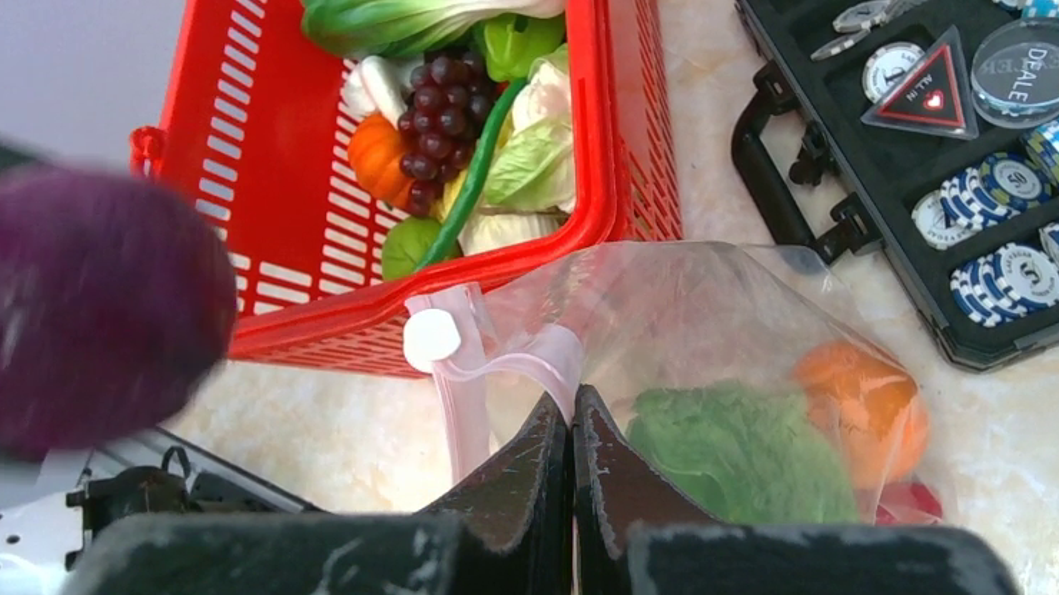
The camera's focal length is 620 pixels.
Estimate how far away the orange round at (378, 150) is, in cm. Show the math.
Physical span ≈ 7.2 cm
Edge pixels: (375, 113), (382, 200)
Span in pixels = √((382 - 375)² + (200 - 113)²) = 87 px
Distance from the camera = focal length · physical span / span in pixels = 620 · 7.2 / 87 = 51.3 cm
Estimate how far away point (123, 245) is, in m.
0.145
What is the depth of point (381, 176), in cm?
50.0
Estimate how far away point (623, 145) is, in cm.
25.9
